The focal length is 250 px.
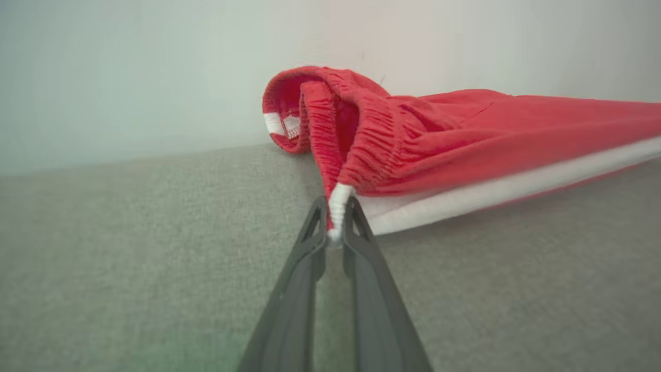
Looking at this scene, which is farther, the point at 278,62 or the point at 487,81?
the point at 487,81

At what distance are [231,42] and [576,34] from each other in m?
0.592

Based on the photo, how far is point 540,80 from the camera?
475mm

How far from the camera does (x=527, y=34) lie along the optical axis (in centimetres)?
40.2

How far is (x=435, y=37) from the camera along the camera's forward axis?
37.0 centimetres

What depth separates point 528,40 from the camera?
410 millimetres

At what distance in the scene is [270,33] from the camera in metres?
0.311

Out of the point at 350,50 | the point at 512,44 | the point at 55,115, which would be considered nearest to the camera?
the point at 55,115

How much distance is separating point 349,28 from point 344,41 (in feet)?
0.056

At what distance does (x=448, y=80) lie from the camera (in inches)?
16.71

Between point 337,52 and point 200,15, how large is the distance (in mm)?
176

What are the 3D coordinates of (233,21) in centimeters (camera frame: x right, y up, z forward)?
(-11.7, 21.2, 29.3)

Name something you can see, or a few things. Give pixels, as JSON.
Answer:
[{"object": "garment", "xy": [465, 139]}, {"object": "pale wall", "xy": [154, 77]}]

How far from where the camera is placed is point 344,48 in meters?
0.349

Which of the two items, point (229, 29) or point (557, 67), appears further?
point (557, 67)

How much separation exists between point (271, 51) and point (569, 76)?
58.2 centimetres

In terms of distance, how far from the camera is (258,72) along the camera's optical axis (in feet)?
1.064

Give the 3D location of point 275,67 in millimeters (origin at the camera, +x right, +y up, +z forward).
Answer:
(-74, 175, 334)
